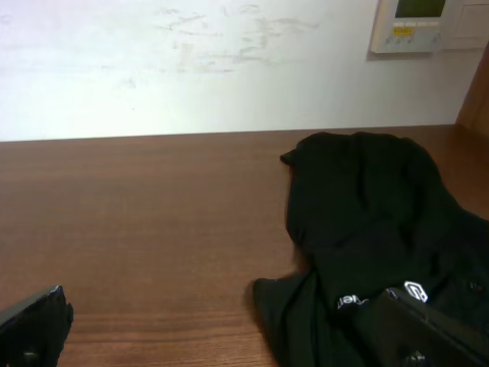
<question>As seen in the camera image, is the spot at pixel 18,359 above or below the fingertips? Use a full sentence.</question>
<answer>The spot at pixel 18,359 appears below the fingertips in the camera image.</answer>
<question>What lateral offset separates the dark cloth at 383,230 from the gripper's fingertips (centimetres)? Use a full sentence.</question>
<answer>The sideways correction needed to align the end effector with the dark cloth at 383,230 is 17.4 centimetres to the right.</answer>
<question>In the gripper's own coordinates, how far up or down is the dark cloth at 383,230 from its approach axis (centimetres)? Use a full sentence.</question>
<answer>In gripper coordinates, the vertical correction needed to align with the dark cloth at 383,230 is 12.4 centimetres down.</answer>
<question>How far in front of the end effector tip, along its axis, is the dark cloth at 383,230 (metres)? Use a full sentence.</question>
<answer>Counting only the direction the gripper points, the dark cloth at 383,230 is ahead of the jaw tips by 0.231 metres.</answer>
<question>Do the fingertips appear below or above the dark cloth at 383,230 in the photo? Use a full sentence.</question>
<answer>In the photo, the fingertips are below the dark cloth at 383,230.</answer>
